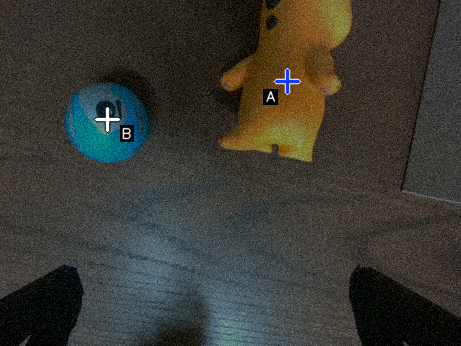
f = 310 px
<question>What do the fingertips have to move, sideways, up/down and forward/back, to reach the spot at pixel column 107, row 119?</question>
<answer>Left by 0.070 metres, up by 0.013 metres and forward by 0.131 metres.</answer>
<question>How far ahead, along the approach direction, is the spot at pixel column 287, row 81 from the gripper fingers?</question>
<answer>0.144 metres.</answer>
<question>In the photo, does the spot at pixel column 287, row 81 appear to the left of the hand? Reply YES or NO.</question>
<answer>NO.</answer>
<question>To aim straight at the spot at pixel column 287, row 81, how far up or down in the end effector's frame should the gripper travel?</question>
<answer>Up by 0.036 metres.</answer>
